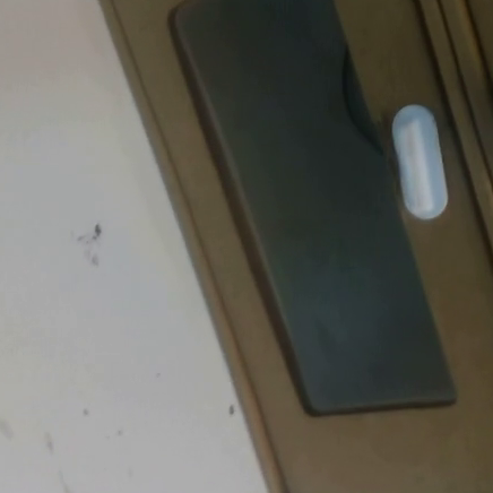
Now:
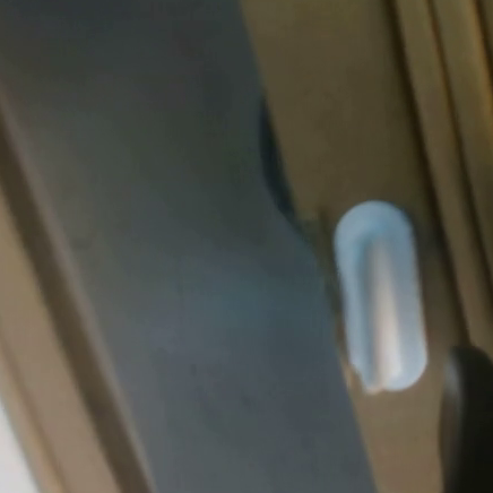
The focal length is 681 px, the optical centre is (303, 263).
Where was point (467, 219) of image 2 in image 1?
[463, 109]
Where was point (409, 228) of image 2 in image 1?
[433, 119]
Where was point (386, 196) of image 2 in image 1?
[419, 101]
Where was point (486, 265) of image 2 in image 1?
[476, 134]
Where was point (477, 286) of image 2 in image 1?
[472, 148]
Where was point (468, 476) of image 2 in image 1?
on the gripper
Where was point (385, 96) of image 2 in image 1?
[415, 45]
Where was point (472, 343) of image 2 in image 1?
[471, 183]
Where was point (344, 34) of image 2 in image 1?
[392, 13]
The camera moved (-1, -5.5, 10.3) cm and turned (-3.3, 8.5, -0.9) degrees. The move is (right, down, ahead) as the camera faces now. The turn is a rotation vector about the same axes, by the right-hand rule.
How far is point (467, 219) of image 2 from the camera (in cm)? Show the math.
In image 1: (463, 109)
Lens distortion: small
Without the rotation = (463, 109) rotated by (3.3, -8.5, 0.9) degrees = (363, 73)
Shift in y = 73 - 219 = -146 px
Pixels from centre = 73 - 263 = -190 px
Depth = (focal length * move down - pixels from centre * move ahead) / shift = (681 * (-5.5) - (-190) * 10.3) / (-146) = (-3745.5 - (-1957)) / (-146) = -1788.5 / (-146) = 12.2 cm
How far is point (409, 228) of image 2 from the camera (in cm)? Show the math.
In image 1: (433, 119)
Lens distortion: small
Without the rotation = (433, 119) rotated by (3.3, -8.5, 0.9) degrees = (334, 82)
Shift in y = 82 - 228 = -146 px
Pixels from centre = 82 - 263 = -181 px
Depth = (focal length * move down - pixels from centre * move ahead) / shift = (681 * (-5.5) - (-181) * 10.3) / (-146) = (-3745.5 - (-1864.3)) / (-146) = -1881.2 / (-146) = 12.9 cm
